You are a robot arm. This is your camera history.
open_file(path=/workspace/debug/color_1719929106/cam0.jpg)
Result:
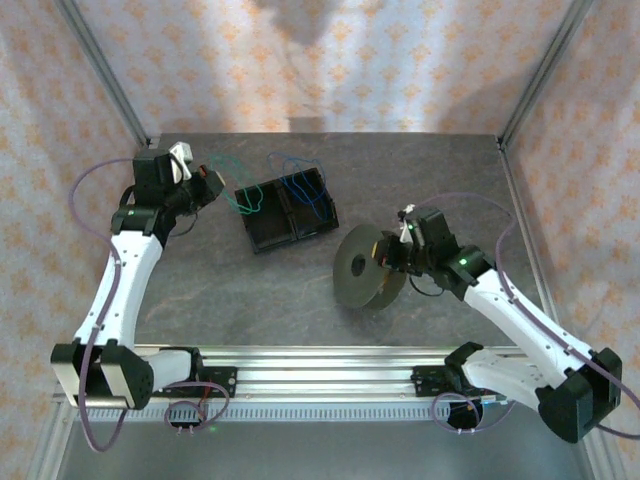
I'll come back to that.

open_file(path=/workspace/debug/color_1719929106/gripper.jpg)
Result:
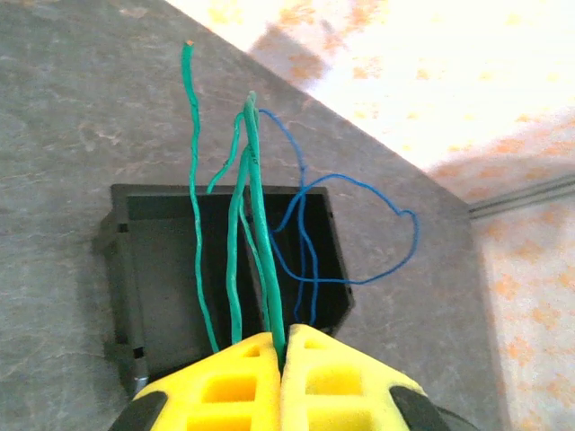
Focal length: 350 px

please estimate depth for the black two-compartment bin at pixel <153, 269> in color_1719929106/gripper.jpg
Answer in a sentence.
Measured from the camera, the black two-compartment bin at pixel <153, 269> in color_1719929106/gripper.jpg is 34.0 cm away.
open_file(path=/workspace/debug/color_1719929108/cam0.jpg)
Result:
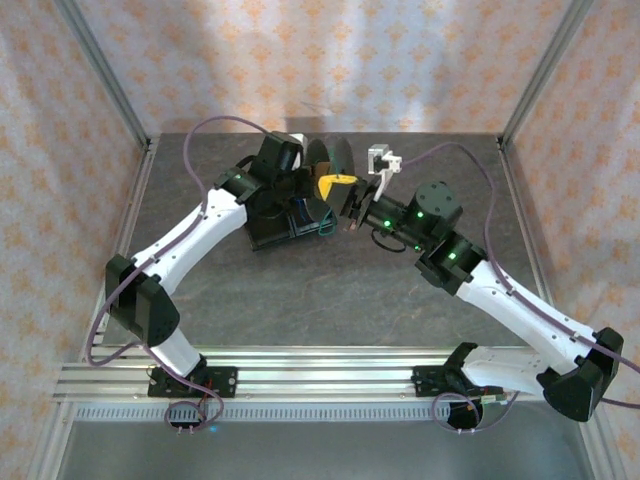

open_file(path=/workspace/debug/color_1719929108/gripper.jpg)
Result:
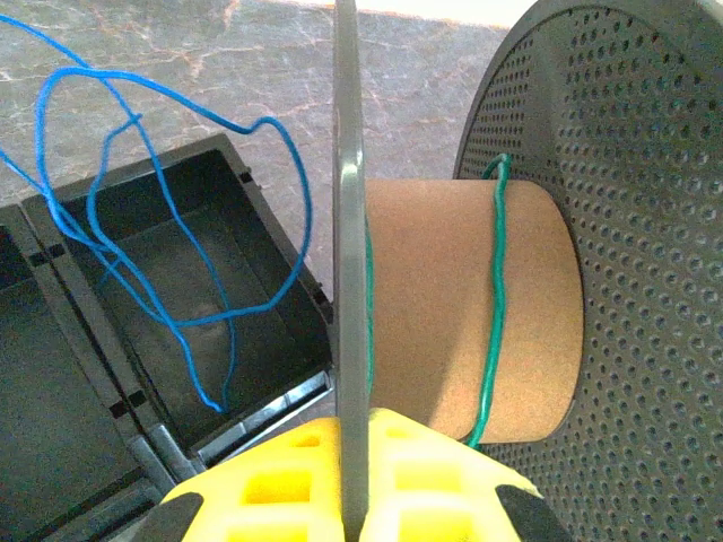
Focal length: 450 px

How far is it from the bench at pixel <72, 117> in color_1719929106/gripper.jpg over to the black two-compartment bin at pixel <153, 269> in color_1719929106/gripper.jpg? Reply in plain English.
Straight-line distance, the bench at pixel <72, 117> in color_1719929106/gripper.jpg to the black two-compartment bin at pixel <153, 269> in color_1719929106/gripper.jpg: 16.4 cm.
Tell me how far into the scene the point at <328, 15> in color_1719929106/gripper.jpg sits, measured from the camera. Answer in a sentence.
The depth of the point at <328, 15> in color_1719929106/gripper.jpg is 45.5 cm.
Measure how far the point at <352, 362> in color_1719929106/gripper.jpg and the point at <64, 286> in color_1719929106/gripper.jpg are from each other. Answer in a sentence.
The real-world distance between the point at <352, 362> in color_1719929106/gripper.jpg and the point at <64, 286> in color_1719929106/gripper.jpg is approximately 29.7 cm.
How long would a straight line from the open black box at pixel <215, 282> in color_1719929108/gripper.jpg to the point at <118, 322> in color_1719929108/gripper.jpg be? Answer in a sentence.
The vector from the open black box at pixel <215, 282> in color_1719929108/gripper.jpg to the point at <118, 322> in color_1719929108/gripper.jpg has a length of 7.1 cm.
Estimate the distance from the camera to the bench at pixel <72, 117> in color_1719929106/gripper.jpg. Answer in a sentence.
The camera sees the bench at pixel <72, 117> in color_1719929106/gripper.jpg at a depth of 33.3 cm.
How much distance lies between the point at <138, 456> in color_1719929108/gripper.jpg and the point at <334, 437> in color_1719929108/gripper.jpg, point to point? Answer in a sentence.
The actual distance between the point at <138, 456> in color_1719929108/gripper.jpg and the point at <334, 437> in color_1719929108/gripper.jpg is close to 19.0 cm.
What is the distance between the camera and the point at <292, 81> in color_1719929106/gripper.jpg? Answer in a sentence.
The depth of the point at <292, 81> in color_1719929106/gripper.jpg is 56.0 cm.
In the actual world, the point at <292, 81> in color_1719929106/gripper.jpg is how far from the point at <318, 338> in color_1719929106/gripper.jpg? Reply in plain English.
Straight-line distance, the point at <292, 81> in color_1719929106/gripper.jpg to the point at <318, 338> in color_1719929106/gripper.jpg: 53.7 cm.
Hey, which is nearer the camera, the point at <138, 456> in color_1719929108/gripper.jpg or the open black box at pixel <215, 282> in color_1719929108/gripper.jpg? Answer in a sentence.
Comparing how far the point at <138, 456> in color_1719929108/gripper.jpg and the open black box at pixel <215, 282> in color_1719929108/gripper.jpg are from the camera, the nearer is the point at <138, 456> in color_1719929108/gripper.jpg.
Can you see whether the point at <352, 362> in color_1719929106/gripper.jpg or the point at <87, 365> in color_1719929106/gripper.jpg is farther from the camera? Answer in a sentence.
Depth comparison of the point at <352, 362> in color_1719929106/gripper.jpg and the point at <87, 365> in color_1719929106/gripper.jpg: the farther is the point at <87, 365> in color_1719929106/gripper.jpg.
